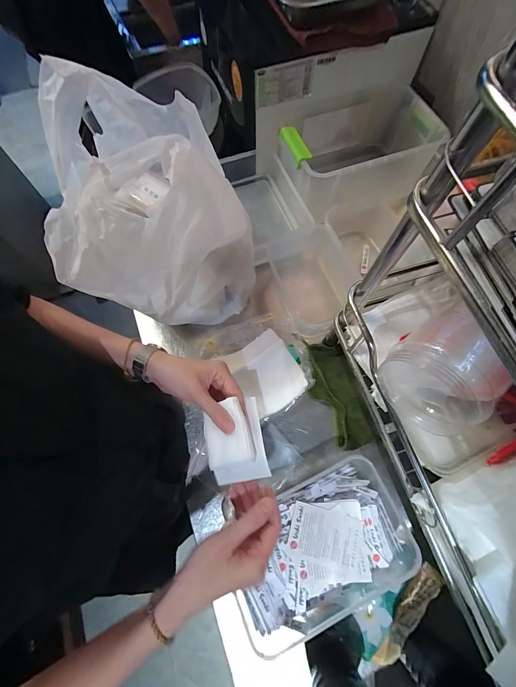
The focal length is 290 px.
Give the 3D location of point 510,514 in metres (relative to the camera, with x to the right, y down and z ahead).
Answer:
(0.280, 0.190, 0.324)

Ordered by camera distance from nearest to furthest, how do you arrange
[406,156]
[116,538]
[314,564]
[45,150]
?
[116,538] < [314,564] < [406,156] < [45,150]

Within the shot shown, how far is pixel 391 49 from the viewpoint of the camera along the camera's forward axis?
0.62 m

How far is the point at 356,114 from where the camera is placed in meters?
0.69

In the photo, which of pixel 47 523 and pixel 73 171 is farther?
pixel 73 171

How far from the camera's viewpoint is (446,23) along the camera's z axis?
2.300 feet

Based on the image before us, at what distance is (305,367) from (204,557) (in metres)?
0.34

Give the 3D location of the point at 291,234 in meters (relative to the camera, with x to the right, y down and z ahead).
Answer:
(0.068, -0.220, 0.588)

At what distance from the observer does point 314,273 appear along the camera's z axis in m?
0.66

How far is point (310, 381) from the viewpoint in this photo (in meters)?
0.54

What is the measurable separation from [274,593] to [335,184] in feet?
2.30

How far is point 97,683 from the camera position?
0.808ft

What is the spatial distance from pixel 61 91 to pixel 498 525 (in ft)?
2.42

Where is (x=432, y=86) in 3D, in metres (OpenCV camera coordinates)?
(0.453, -0.671, 0.761)

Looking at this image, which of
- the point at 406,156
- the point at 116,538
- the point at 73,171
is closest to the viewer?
the point at 116,538

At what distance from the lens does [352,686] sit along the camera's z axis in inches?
13.53

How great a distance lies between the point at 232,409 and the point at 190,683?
4.422 ft

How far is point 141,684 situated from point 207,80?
192.0cm

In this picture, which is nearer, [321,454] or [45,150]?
[321,454]

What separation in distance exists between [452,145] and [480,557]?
39.5 centimetres

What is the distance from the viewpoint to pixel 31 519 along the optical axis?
0.733 feet

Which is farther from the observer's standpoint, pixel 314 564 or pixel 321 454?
pixel 321 454

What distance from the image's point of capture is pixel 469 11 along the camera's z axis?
2.034ft
